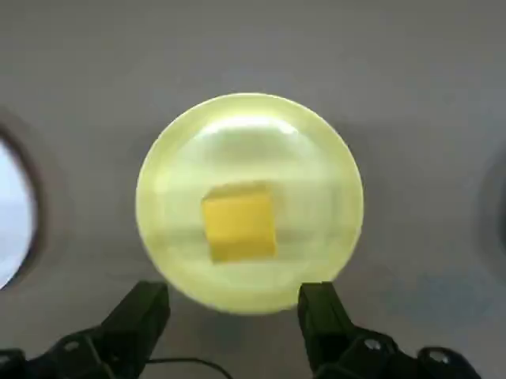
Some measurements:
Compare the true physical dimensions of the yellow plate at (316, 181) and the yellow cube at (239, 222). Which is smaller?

yellow cube

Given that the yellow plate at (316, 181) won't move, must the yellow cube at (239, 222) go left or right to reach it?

right

